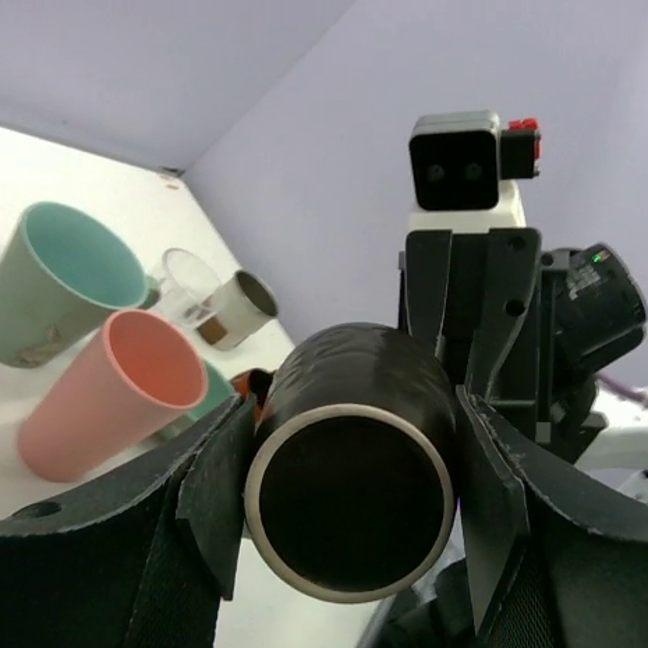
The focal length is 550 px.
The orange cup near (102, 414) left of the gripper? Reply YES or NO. YES.
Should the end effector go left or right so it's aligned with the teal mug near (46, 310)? Left.
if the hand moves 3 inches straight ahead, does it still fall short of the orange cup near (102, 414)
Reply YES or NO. YES.
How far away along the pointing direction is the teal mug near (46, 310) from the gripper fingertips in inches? 7.9 inches.
